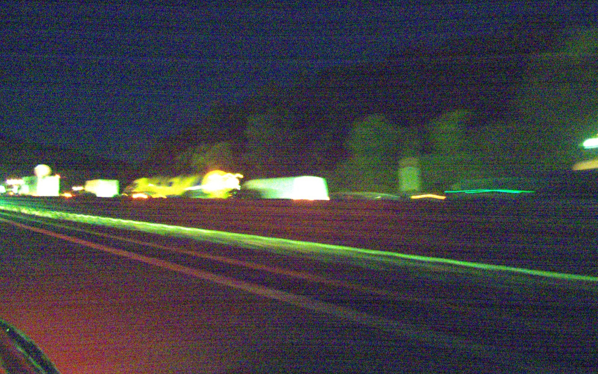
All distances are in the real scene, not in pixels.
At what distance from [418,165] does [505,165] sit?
652 cm

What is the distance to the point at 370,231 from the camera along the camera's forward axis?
523 cm

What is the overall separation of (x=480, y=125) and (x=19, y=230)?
3084 cm

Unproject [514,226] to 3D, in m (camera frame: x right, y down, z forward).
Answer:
(2.65, 0.48, 4.14)

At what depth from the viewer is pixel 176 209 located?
8.84 metres

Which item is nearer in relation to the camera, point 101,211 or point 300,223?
point 300,223

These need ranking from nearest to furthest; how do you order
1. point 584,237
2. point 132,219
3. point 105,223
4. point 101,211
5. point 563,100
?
point 584,237
point 132,219
point 101,211
point 105,223
point 563,100

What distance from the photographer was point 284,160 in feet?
234

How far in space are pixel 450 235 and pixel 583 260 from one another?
1.35 metres

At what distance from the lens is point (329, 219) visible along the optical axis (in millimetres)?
5734

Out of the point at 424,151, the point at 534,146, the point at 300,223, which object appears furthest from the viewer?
the point at 424,151

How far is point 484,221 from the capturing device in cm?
429

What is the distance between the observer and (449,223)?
4.57 meters

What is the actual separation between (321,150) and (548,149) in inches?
1782

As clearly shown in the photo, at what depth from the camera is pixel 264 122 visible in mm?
70818

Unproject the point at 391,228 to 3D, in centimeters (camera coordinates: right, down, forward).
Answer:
(138, 61, 500)

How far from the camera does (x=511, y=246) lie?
13.3 feet

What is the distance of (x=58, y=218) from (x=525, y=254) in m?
20.7

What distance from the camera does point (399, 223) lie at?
16.5 ft

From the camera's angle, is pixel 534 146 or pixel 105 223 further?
pixel 534 146

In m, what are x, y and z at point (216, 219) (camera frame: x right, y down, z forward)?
(-1.95, 0.73, 7.68)

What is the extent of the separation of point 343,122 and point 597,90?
149ft

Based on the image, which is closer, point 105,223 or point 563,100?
point 105,223
